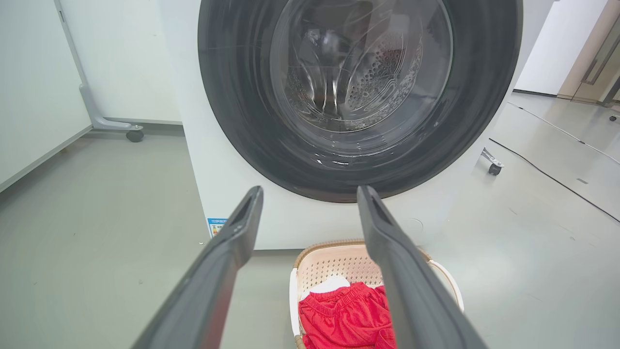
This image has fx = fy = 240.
The picture puts the spot at (x=348, y=292) at a depth of 19.9 inches.
With the spot at (x=555, y=311) set to zero depth, the spot at (x=102, y=13) sits at 10.3 inches.
The spot at (x=297, y=83) lies at roughly 15.9 inches from the camera.
The spot at (x=330, y=271) is at a depth of 21.1 inches.
The distance from the camera to the spot at (x=483, y=180) is 46.4 inches.
Relative to the camera, the spot at (x=176, y=204) sits at a depth of 29.9 inches.
